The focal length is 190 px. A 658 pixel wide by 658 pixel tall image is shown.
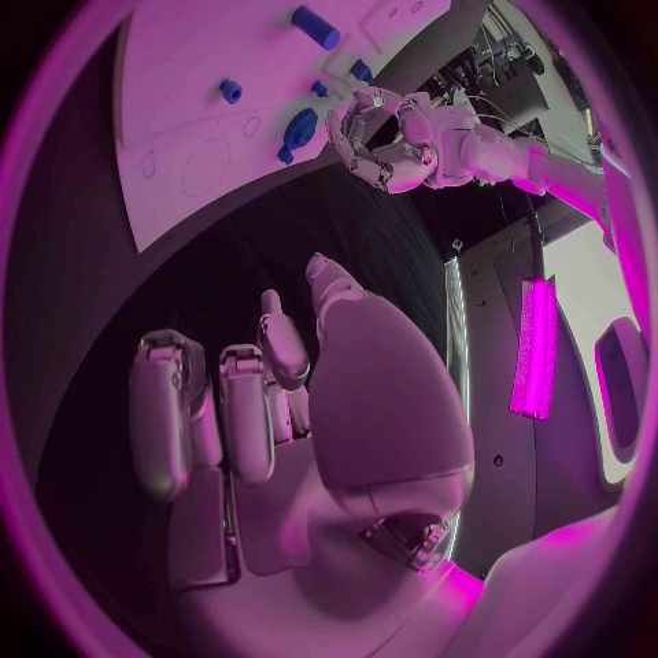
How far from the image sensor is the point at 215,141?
13.1 cm

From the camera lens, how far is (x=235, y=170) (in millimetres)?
193

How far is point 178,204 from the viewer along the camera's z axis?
0.497 feet

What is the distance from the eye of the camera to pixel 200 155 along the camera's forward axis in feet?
0.422

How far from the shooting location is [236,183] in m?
0.217

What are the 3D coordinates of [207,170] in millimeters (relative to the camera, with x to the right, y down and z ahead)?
(-130, -141, 153)

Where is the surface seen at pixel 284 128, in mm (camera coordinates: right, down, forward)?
(-55, -222, 195)

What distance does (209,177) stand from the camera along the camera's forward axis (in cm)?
16.3

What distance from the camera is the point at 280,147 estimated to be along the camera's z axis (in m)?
0.228

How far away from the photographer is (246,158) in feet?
0.624

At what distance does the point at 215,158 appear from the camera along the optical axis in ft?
0.489

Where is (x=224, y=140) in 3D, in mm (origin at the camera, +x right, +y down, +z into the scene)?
(-105, -158, 138)
